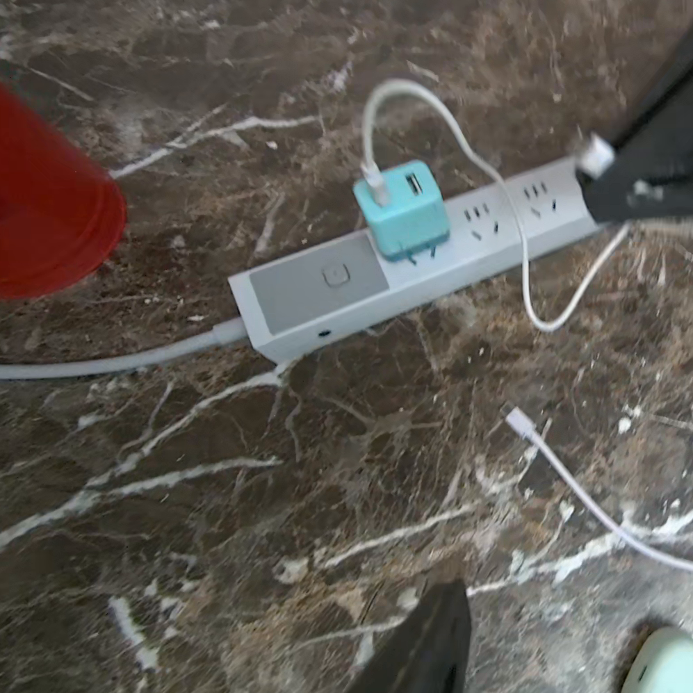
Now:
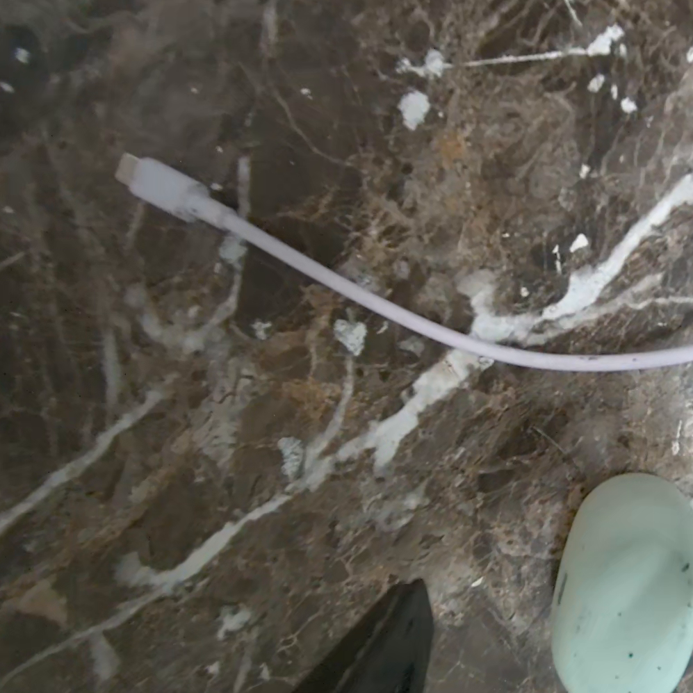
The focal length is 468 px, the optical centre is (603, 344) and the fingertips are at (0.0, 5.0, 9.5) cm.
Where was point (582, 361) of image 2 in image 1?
[667, 558]
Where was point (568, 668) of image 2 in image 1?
out of view
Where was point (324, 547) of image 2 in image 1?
[512, 619]
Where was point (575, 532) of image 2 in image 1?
[648, 648]
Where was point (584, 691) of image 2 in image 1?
out of view
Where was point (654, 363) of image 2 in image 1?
out of view
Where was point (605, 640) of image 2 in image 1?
out of view
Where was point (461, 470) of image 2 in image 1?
[593, 598]
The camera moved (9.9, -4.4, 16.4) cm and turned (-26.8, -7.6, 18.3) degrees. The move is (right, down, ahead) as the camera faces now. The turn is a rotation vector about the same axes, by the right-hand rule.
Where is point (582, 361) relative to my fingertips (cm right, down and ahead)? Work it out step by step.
Match in image 1: (667, 558)
Lens distortion: small
With the camera's turn undone = (667, 558) rotated by (26.8, 7.6, -18.3) degrees = (751, 293)
Disparity in x = 751 − 582 = 169 px
Pixels from centre = 751 − 603 = 148 px
Depth = (focal length × move right − pixels from centre × move ahead) / disparity = (468 × 9.9 − 148 × 16.4) / 169 = (4633.2 − 2427.2) / 169 = 2206 / 169 = 13.1 cm
Right of the camera = (x − centre x) × depth / focal length = (582 − 603) × 13.1 / 468 = -0.6 cm
Down from the camera = (y − centre y) × depth / focal length = (361 − 344) × 13.1 / 468 = 0.5 cm
Offset = (right, down, depth) − fingertips = (-0.6, 0.5, 13.1) − (0.0, 5.0, 9.5) = (-0.6, -4.5, 3.6) cm
Between the fingers? no
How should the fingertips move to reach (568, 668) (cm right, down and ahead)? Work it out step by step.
Match in image 1: out of view, so can't triangulate
Estimated depth ≈ 12.4 cm
Right of the camera ≈ -0.9 cm
Down from the camera ≈ 8.1 cm
Offset = (right, down, depth) − fingertips = (-0.9, 8.1, 12.4) − (0.0, 5.0, 9.5) = (-0.9, 3.1, 2.9) cm
Between the fingers? no
